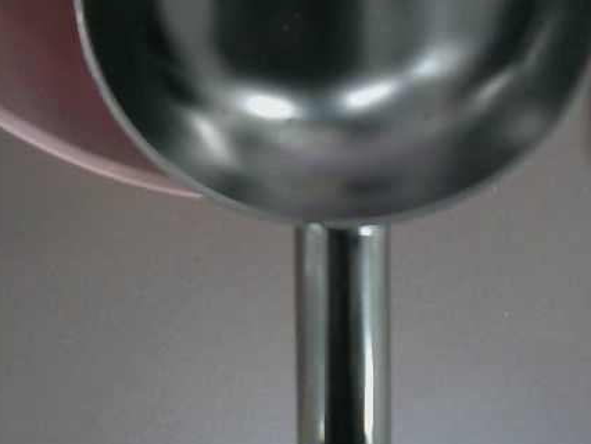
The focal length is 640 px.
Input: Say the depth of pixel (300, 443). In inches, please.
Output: Seen from the camera, pixel (300, 443) lies at a depth of 4.2 inches.
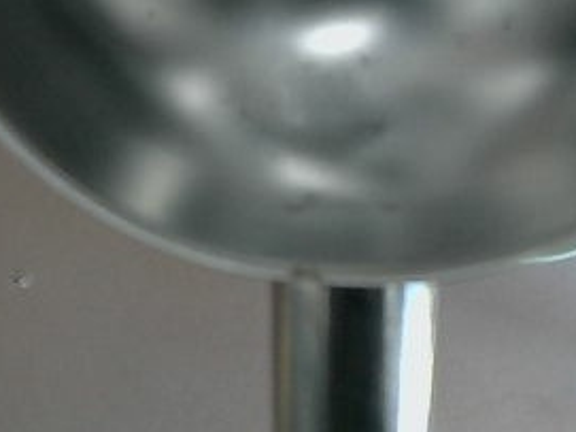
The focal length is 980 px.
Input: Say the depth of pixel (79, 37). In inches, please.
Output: Seen from the camera, pixel (79, 37) lies at a depth of 4.7 inches.
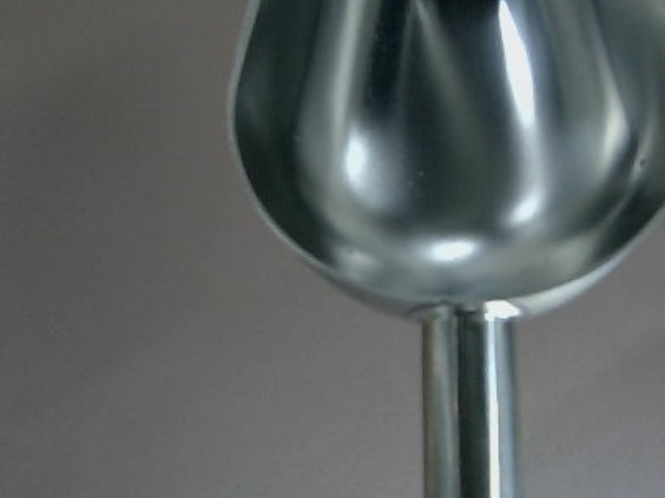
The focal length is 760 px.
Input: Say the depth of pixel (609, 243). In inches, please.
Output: Seen from the camera, pixel (609, 243) lies at a depth of 4.4 inches.
